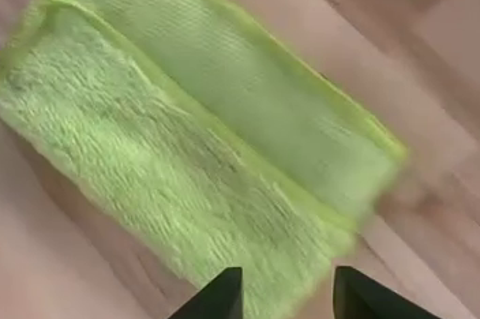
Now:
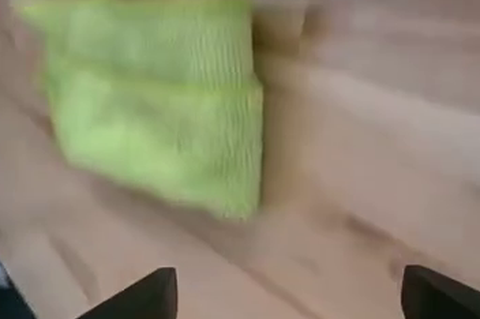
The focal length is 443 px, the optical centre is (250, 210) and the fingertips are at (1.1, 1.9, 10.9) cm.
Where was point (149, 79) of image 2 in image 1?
[246, 141]
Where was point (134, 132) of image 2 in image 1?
[171, 170]
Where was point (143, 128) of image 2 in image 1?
[191, 178]
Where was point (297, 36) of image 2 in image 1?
[409, 206]
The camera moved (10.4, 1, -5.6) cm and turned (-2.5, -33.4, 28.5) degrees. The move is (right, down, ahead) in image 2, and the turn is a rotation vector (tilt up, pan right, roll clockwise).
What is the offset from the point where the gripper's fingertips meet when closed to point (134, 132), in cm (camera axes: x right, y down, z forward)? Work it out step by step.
In image 1: (171, 170)
Lens distortion: small
Without the rotation = (171, 170) rotated by (2.5, 33.4, -28.5) degrees = (413, 126)
Parallax in x = 413 − 134 = 279 px
Pixels from centre = 413 − 250 = 163 px
Depth = (focal length × move right − pixels from centre × move ahead) / parallax = (443 × 10.4 − 163 × (-5.6)) / 279 = (4607.2 − (-912.8)) / 279 = 5520 / 279 = 19.8 cm
Right of the camera = (x − centre x) × depth / focal length = (134 − 250) × 19.8 / 443 = -5.2 cm
Down from the camera = (y − centre y) × depth / focal length = (132 − 210) × 19.8 / 443 = -3.5 cm
From the fingertips = (right, down, depth) − fingertips = (-5.2, -3.5, 19.8) − (1.1, 1.9, 10.9) = (-6.3, -5.4, 8.9) cm
Between the fingers? no
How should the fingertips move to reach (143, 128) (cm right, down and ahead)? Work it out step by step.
In image 1: (191, 178)
Lens distortion: small
Without the rotation = (191, 178) rotated by (2.5, 33.4, -28.5) degrees = (437, 122)
Parallax in x = 437 − 143 = 294 px
Pixels from centre = 437 − 250 = 187 px
Depth = (focal length × move right − pixels from centre × move ahead) / parallax = (443 × 10.4 − 187 × (-5.6)) / 294 = (4607.2 − (-1047.2)) / 294 = 5654.4 / 294 = 19.2 cm
Right of the camera = (x − centre x) × depth / focal length = (143 − 250) × 19.2 / 443 = -4.6 cm
Down from the camera = (y − centre y) × depth / focal length = (128 − 210) × 19.2 / 443 = -3.6 cm
From the fingertips = (right, down, depth) − fingertips = (-4.6, -3.6, 19.2) − (1.1, 1.9, 10.9) = (-5.7, -5.5, 8.3) cm
Between the fingers? no
